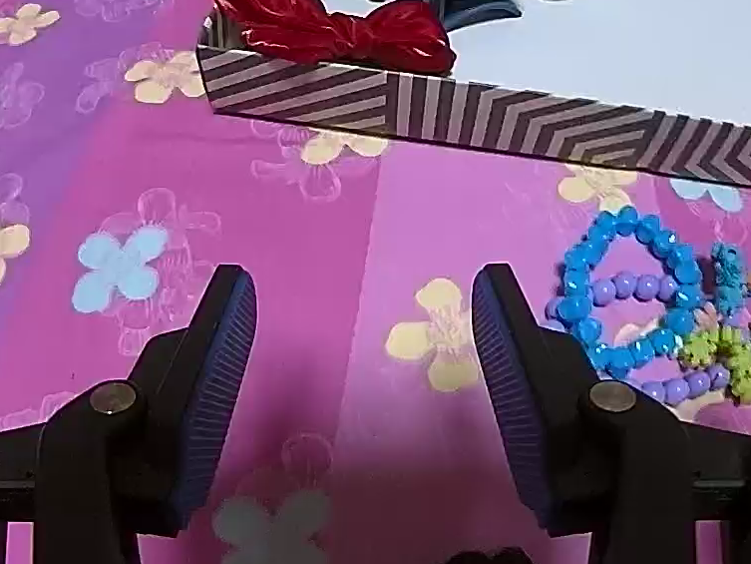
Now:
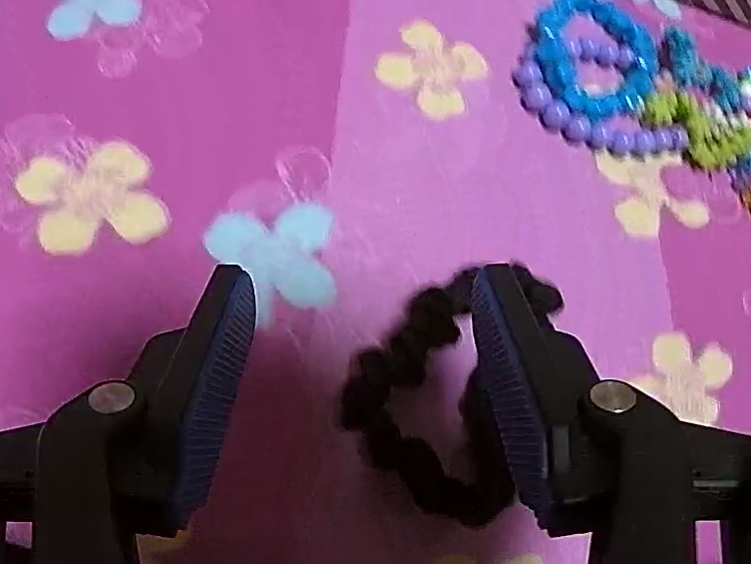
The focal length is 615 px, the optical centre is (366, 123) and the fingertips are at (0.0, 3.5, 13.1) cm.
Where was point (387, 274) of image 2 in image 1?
[381, 558]
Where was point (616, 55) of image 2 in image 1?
[657, 287]
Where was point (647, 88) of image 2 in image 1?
[686, 326]
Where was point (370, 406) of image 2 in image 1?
out of view
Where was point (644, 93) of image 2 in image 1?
[683, 332]
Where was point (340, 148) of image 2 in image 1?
[344, 432]
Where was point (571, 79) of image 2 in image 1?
[594, 339]
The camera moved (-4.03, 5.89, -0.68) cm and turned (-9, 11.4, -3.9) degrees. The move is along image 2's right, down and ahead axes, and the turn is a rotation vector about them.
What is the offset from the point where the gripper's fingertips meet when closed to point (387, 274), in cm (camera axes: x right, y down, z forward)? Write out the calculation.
Same point in image 1: (381, 558)
Lens distortion: too large to triangulate
Depth by eye ≈ 16.9 cm
Right of the camera = (x - centre x) * depth / focal length = (387 - 366) * 16.9 / 615 = 0.6 cm
Down from the camera = (y - centre y) * depth / focal length = (274 - 123) * 16.9 / 615 = 4.1 cm
Offset = (right, down, depth) - fingertips = (0.6, 4.1, 16.9) - (0.0, 3.5, 13.1) = (0.6, 0.6, 3.8) cm
Would the fingertips close on that exact spot? no
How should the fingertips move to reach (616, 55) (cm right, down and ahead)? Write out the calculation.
Same point in image 1: (657, 287)
Lens distortion: too large to triangulate
Depth by eye ≈ 22.9 cm
Right of the camera ≈ 9.9 cm
Down from the camera ≈ -2.7 cm
Offset = (right, down, depth) - fingertips = (9.9, -2.7, 22.9) - (0.0, 3.5, 13.1) = (9.9, -6.2, 9.8) cm
Would the fingertips close on that exact spot? no
